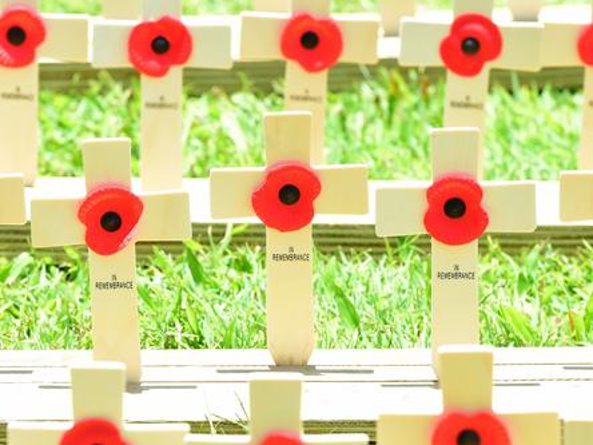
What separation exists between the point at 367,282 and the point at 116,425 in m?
1.15

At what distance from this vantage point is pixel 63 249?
4.12 meters

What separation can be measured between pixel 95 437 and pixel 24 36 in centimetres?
146

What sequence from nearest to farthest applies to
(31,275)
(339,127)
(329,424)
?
(329,424)
(31,275)
(339,127)

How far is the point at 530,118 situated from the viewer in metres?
4.93

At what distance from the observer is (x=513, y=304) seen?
12.8ft

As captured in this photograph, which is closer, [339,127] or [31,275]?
[31,275]

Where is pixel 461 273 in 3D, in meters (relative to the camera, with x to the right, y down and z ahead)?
(0.29, 0.09, 3.33)

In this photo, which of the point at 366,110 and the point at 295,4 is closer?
the point at 295,4

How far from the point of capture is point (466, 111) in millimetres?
4177

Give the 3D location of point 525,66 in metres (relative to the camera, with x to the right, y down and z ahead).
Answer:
(0.51, -0.35, 4.18)

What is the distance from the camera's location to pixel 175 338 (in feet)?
12.3

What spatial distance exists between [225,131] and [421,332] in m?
1.22

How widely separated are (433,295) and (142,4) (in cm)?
109

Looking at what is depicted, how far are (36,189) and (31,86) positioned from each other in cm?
24

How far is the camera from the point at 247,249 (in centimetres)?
409

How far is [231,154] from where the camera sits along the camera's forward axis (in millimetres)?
4716

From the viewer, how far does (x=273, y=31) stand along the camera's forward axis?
13.5 feet

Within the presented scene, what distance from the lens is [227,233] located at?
408cm

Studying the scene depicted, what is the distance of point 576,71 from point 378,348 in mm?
1758

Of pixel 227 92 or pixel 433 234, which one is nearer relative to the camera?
pixel 433 234

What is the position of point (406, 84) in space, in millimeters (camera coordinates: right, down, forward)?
(295, -368, 5042)

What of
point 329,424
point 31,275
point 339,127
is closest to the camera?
point 329,424
